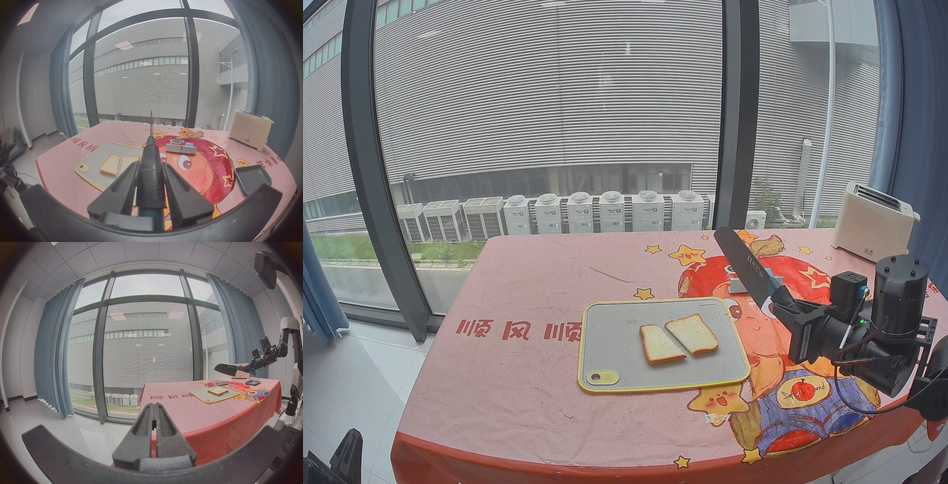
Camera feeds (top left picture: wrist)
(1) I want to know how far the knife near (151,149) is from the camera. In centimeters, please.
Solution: 8.9 cm
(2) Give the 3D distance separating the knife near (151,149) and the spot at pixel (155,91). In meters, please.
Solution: 0.896 m
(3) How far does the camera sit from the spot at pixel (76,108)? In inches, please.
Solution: 55.0 in
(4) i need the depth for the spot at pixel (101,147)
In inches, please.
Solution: 12.4 in
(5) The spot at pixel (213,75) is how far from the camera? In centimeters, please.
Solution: 63.8 cm
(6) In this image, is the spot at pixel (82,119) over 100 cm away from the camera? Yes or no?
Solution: yes
